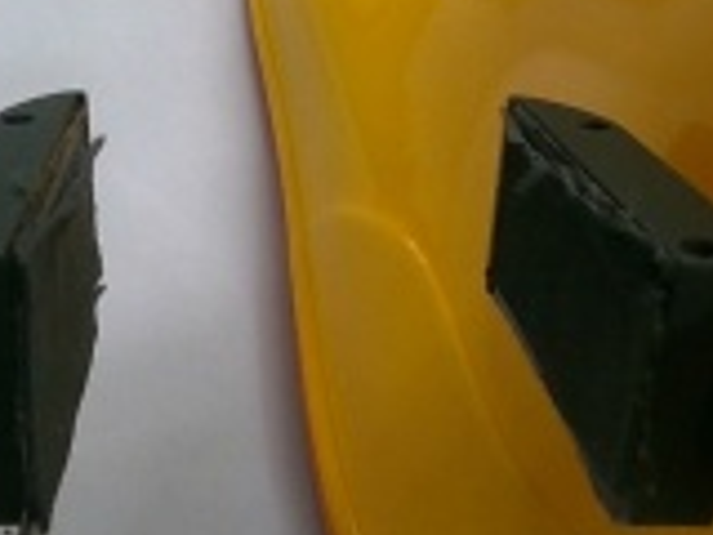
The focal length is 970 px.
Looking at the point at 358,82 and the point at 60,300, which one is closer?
the point at 60,300

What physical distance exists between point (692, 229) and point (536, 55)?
0.230 feet

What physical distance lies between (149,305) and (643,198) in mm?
98

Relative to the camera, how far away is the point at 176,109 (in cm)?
19.1

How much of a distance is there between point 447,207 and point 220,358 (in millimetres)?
47

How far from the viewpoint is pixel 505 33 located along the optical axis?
0.517 ft

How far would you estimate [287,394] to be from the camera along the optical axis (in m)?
0.17

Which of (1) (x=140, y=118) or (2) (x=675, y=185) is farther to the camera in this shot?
(1) (x=140, y=118)

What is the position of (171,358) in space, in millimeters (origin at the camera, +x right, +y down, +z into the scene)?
(-32, 15, 163)

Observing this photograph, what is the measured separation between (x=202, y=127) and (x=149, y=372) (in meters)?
0.06

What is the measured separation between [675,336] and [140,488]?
3.71 inches

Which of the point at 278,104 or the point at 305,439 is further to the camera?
the point at 278,104

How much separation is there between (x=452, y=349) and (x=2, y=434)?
8.8cm

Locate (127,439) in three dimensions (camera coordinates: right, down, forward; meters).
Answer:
(-0.037, 0.027, 0.153)

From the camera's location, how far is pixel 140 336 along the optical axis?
0.16 m

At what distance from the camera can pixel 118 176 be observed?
177 mm

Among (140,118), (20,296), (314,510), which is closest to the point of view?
(20,296)

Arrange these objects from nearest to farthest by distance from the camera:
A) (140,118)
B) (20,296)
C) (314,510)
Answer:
(20,296) < (314,510) < (140,118)

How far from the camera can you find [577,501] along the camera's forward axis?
0.14 m

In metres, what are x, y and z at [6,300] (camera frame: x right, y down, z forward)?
(-0.028, 0.003, 0.075)

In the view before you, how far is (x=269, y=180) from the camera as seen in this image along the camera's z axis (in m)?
0.19

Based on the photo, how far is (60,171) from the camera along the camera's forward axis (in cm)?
9.0

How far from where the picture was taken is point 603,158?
0.318 feet
